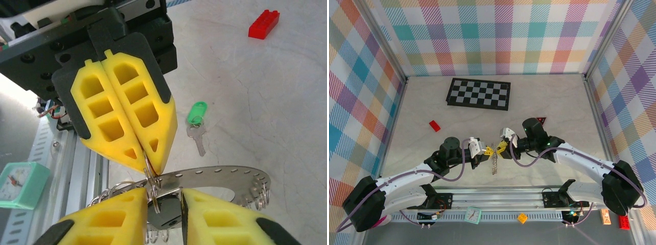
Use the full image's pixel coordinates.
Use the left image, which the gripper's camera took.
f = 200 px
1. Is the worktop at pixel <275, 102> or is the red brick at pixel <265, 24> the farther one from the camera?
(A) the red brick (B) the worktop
A
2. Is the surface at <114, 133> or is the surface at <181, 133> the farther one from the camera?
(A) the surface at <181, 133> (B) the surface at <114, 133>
A
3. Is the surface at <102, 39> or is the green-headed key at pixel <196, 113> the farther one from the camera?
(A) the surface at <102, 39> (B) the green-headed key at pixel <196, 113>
B
